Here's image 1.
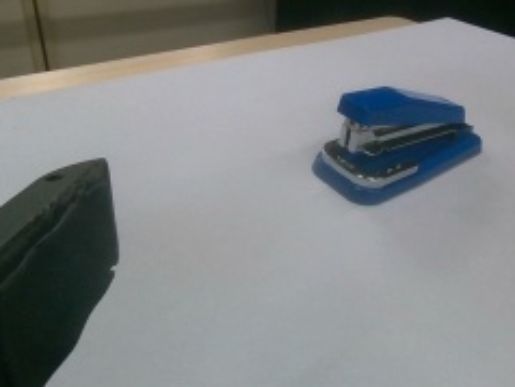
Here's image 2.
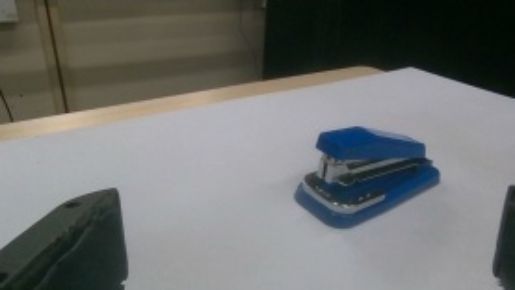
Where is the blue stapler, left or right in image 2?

Right.

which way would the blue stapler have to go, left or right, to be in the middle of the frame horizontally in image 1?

Left.

